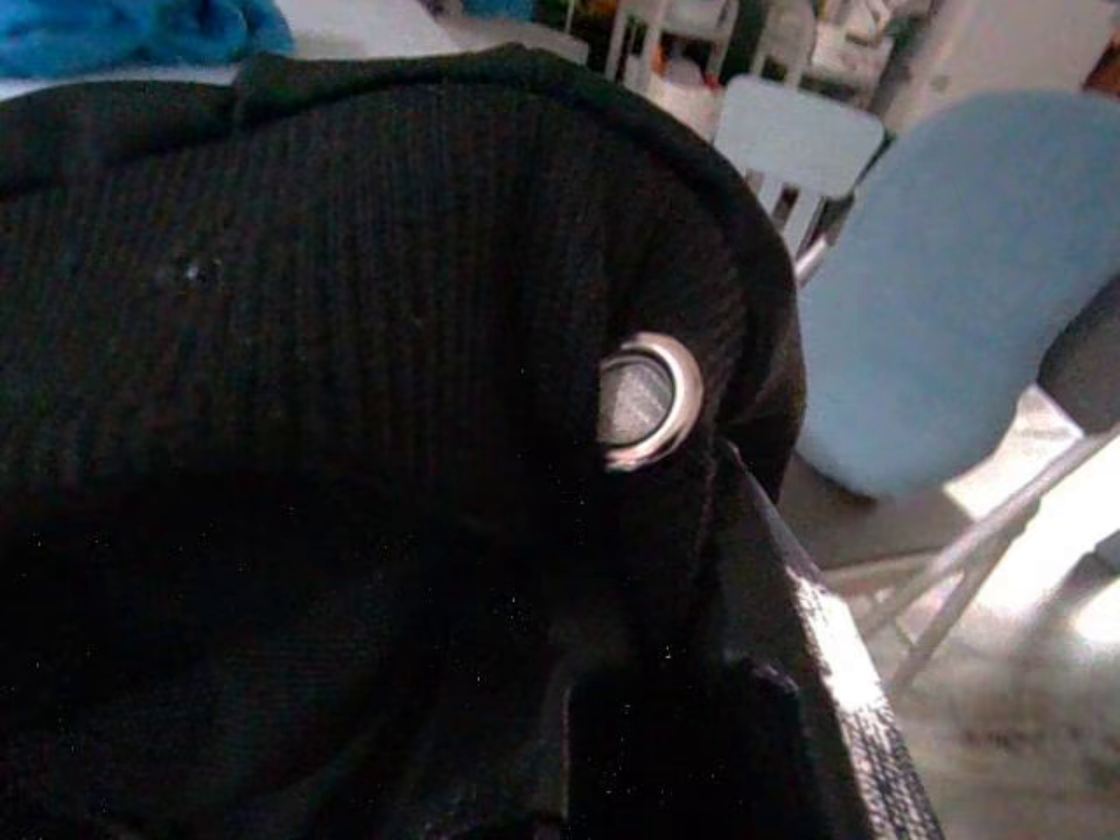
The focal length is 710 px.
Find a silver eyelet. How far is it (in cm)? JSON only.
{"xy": [651, 384], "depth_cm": 6.5}
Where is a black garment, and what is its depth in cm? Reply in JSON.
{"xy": [336, 587], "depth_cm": 7.1}
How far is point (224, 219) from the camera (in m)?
0.06
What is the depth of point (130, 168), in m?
0.07
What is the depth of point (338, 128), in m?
0.06
